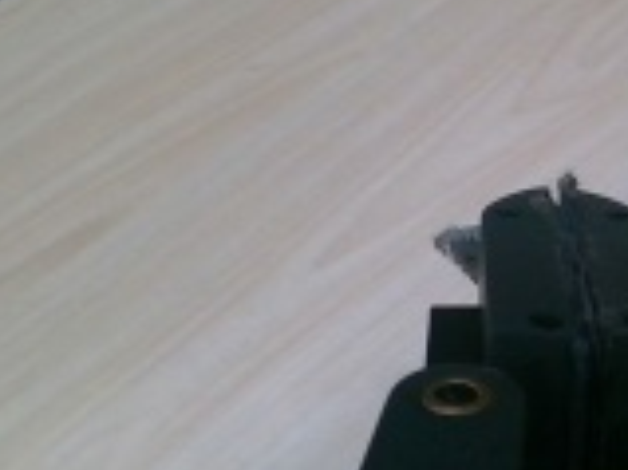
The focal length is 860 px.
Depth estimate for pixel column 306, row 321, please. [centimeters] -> About 23.0 cm
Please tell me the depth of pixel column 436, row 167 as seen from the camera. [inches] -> About 9.6 in
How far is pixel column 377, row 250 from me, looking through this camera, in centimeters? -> About 23.5 cm
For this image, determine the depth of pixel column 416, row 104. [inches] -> About 10.1 in
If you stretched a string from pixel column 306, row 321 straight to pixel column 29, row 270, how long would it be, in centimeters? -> About 8.5 cm
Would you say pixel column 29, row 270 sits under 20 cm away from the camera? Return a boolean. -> False
